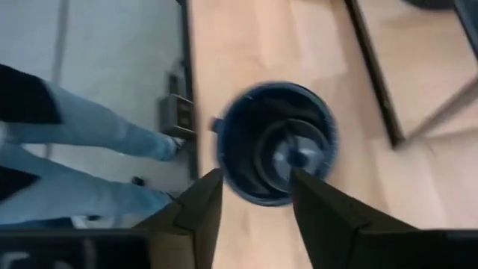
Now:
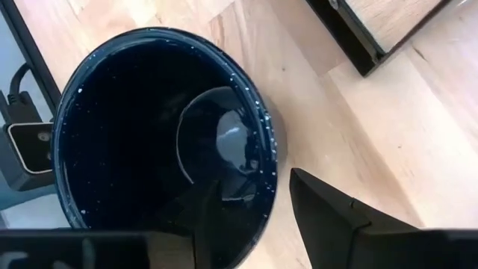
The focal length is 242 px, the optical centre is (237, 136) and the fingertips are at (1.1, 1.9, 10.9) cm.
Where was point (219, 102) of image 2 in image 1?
[297, 129]
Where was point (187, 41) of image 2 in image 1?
[309, 95]
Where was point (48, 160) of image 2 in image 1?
[184, 123]
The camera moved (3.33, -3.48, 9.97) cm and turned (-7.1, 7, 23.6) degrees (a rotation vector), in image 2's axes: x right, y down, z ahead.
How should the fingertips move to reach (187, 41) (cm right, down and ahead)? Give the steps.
Match in image 1: (309, 95)
Lens distortion: small
With the camera's turn undone = (309, 95) rotated by (7.1, -7, -23.6) degrees = (252, 45)
Shift in x = 252 - 187 = 65 px
Pixels from centre = 252 - 237 = 15 px
Depth = (focal length · move right - pixels from centre · move ahead) / shift = (242 · 3.33 - 15 · 9.97) / 65 = (805.86 - 149.55) / 65 = 656.31 / 65 = 10.1 cm
Right of the camera = (x - centre x) · depth / focal length = (187 - 237) · 10.1 / 242 = -2.1 cm
Down from the camera = (y - centre y) · depth / focal length = (41 - 136) · 10.1 / 242 = -4.0 cm
Offset = (right, down, depth) - fingertips = (-2.1, -4.0, 10.1) - (1.1, 1.9, 10.9) = (-3.2, -5.9, -0.8) cm
Between the fingers? no
